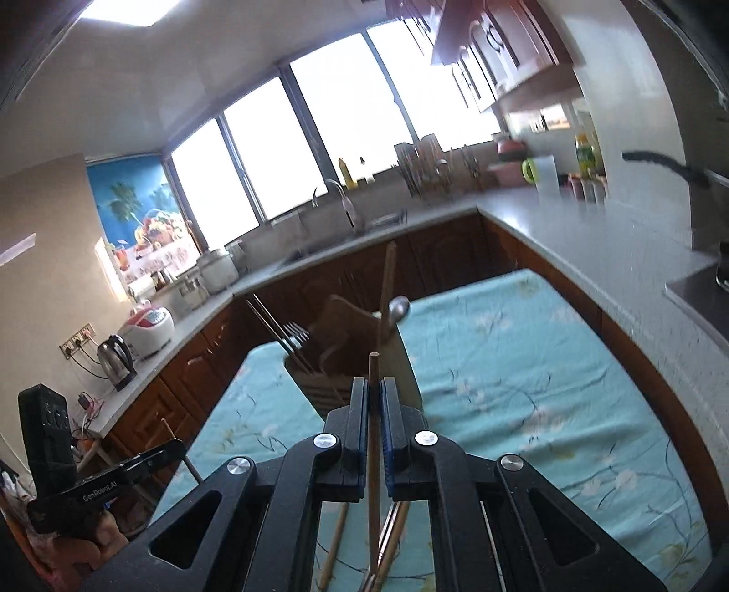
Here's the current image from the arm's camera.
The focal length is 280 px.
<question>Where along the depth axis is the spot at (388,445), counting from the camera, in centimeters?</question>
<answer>7.7 cm from the camera.</answer>
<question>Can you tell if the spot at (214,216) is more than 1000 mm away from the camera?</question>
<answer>yes</answer>
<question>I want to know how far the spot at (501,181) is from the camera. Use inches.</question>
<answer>52.8 in or so.</answer>
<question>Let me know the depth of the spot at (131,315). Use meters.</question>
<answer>1.264 m.</answer>
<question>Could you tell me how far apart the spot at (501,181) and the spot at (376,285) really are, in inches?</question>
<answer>About 37.0 in, straight-line.</answer>
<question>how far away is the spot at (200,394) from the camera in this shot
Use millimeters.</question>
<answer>1132 mm from the camera.</answer>
